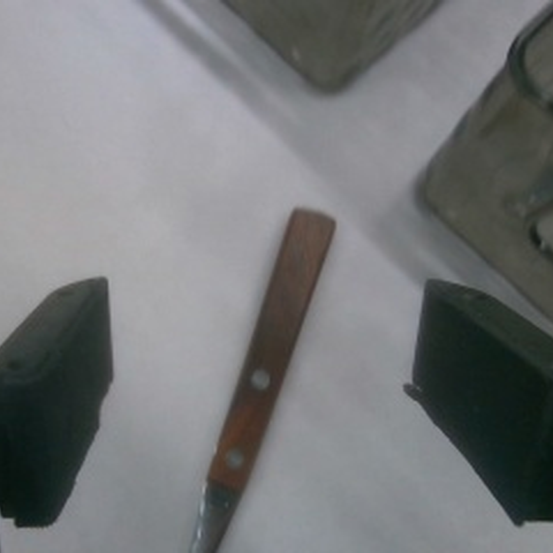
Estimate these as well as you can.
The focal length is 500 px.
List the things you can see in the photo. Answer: Wooden-handled utensil, two greyish containers, dark gripper fingers, white surface
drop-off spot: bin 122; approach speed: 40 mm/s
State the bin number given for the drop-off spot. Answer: The drop-off spot is bin 122.
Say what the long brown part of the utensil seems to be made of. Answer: It seems to be made of wood, with metal rivets.
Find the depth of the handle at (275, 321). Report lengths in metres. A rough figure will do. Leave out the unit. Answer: 0.17
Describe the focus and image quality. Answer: Soft, slightly blurry and grainy
